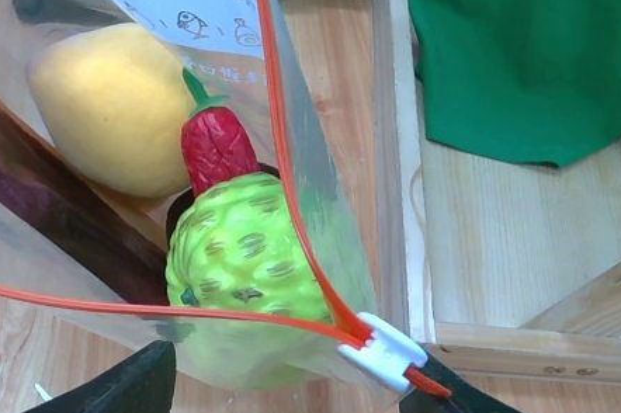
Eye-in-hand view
1. State whether the red elongated pepper appears left or right of the gripper.
Left.
2. Suppose you drive the end effector forward by 10cm. Would you still come up short of the red elongated pepper? Reply YES or NO.
NO.
